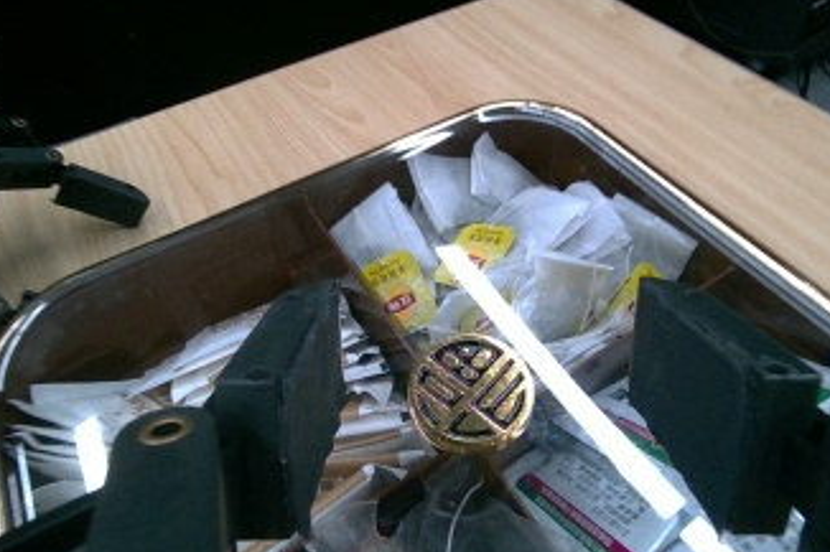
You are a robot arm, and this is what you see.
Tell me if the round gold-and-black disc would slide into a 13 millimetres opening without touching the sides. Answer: No.
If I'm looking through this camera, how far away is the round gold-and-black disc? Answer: Approx. 145 millimetres.
